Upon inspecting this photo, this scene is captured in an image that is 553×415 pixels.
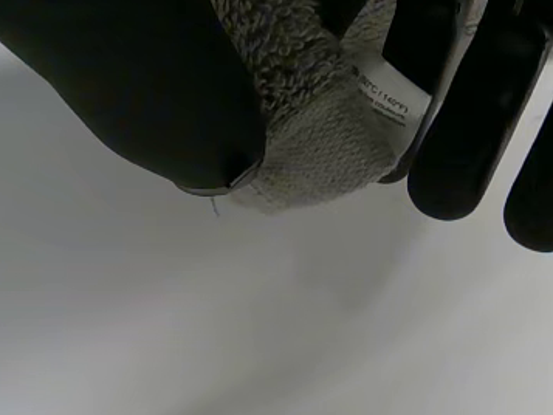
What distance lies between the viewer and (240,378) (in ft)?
0.670

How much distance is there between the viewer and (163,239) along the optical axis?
203mm

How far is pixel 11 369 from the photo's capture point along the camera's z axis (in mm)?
192

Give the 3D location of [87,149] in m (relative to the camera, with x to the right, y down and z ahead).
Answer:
(-0.059, -0.018, 0.203)

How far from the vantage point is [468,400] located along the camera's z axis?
22.2 cm

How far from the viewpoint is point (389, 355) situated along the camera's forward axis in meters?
0.216

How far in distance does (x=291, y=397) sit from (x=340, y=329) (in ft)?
0.093

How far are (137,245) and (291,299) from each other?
0.054m

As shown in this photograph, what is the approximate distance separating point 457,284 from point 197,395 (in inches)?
4.03

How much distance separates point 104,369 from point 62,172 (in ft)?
0.206

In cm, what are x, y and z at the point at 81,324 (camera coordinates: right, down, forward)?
(-6.0, 3.6, 19.7)

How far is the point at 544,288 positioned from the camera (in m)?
0.235

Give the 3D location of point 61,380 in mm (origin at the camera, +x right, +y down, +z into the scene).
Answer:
(-65, 53, 194)

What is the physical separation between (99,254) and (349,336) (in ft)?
0.286

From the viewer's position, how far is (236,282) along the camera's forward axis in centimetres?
20.7

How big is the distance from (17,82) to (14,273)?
0.059m

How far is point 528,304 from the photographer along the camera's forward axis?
0.232 metres

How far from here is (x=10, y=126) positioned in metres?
0.199
